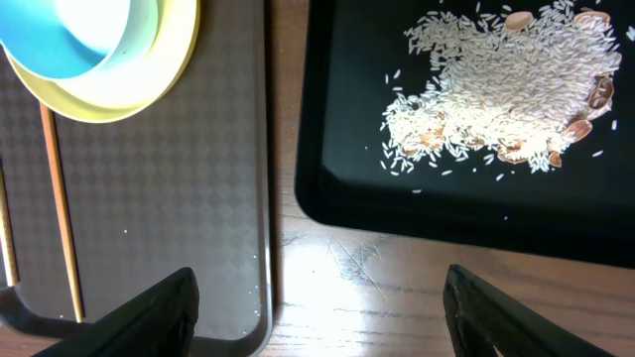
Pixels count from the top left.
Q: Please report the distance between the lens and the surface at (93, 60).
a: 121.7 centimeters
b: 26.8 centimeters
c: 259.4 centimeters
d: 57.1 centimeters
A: b
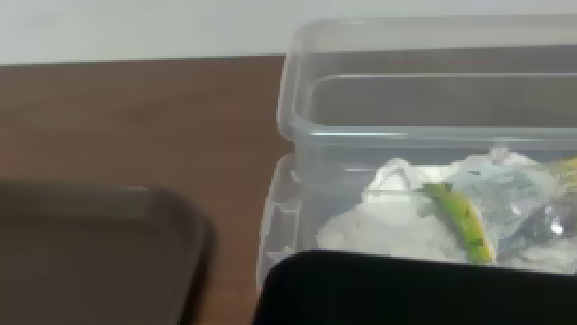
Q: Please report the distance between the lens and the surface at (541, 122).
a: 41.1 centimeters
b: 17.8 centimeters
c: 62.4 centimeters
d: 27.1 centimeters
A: a
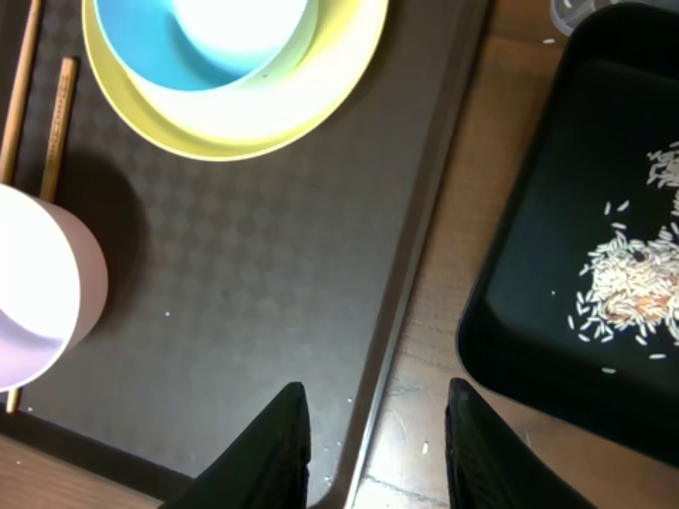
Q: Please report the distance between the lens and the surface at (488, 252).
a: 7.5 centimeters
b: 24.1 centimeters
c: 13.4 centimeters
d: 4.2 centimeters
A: b
